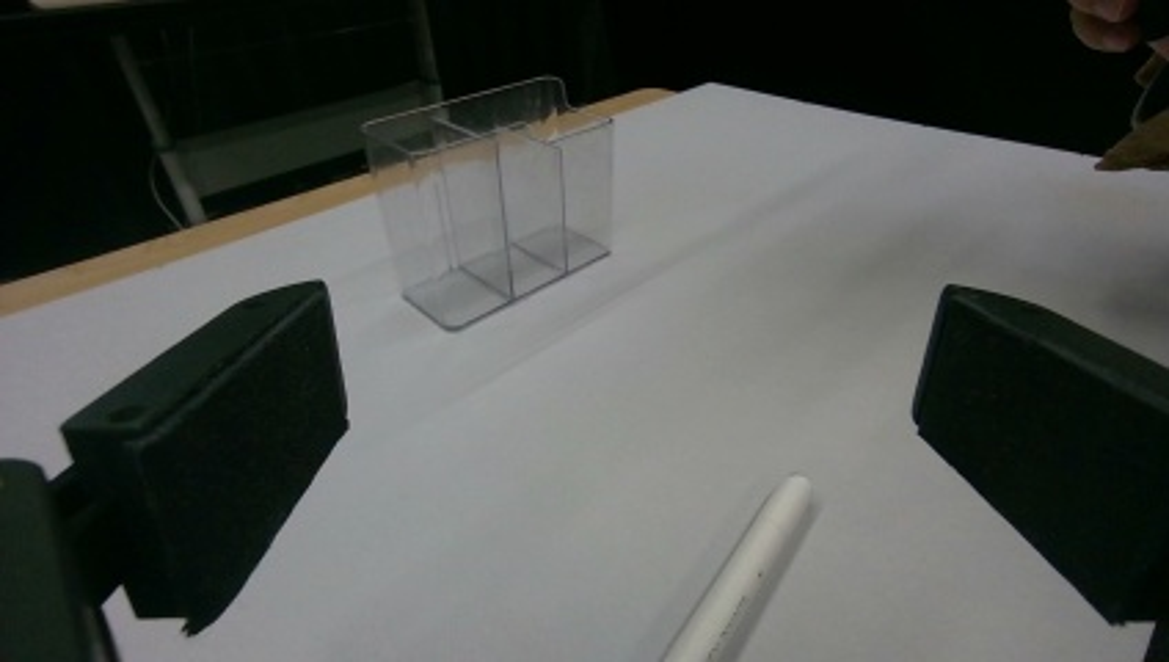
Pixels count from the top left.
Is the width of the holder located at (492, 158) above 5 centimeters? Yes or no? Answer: Yes.
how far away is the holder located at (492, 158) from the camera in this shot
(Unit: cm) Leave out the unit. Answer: 29.7
